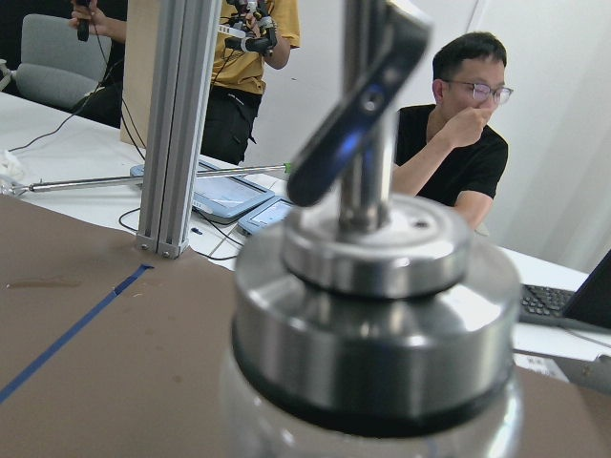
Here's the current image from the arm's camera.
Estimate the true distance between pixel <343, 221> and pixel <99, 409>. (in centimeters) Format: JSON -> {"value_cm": 34.4}
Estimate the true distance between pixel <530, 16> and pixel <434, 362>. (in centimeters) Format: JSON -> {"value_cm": 238.9}
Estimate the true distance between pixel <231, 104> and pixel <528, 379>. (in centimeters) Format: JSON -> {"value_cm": 127.9}
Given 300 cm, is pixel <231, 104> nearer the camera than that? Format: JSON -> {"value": true}
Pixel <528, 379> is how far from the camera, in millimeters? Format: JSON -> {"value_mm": 589}
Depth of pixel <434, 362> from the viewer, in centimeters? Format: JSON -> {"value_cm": 15.0}
